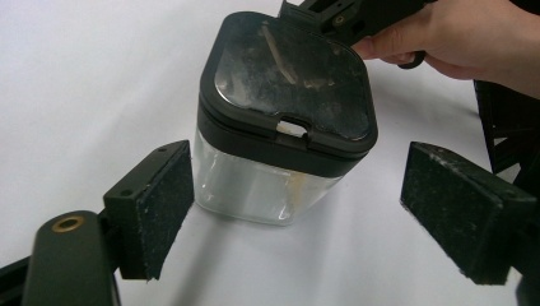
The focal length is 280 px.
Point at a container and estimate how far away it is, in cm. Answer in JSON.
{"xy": [285, 134], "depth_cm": 11.2}
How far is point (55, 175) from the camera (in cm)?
15.2
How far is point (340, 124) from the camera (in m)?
0.114
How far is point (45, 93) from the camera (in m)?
0.177
